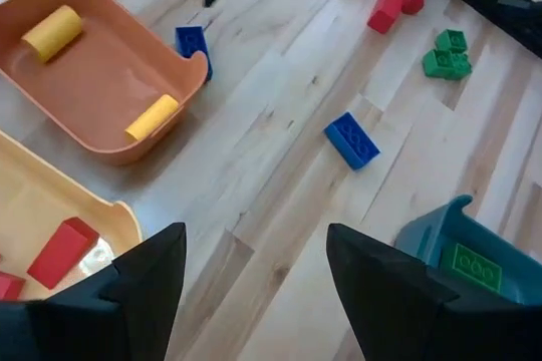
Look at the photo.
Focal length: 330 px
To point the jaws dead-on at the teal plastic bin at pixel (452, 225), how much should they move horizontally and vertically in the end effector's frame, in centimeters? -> 24.6 cm right, 11.6 cm down
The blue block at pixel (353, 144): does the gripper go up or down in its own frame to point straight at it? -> down
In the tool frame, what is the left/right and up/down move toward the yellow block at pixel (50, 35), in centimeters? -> 20.0 cm left, 8.7 cm up
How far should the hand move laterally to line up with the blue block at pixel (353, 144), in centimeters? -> 14.0 cm right
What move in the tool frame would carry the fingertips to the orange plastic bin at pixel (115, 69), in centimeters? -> 14.0 cm left, 5.2 cm up, 29.5 cm forward
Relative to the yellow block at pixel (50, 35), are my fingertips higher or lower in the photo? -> lower
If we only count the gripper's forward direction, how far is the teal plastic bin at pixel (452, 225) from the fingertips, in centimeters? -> ~23.7 cm
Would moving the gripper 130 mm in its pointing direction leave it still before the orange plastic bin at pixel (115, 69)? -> yes
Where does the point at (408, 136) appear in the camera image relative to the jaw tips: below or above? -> above
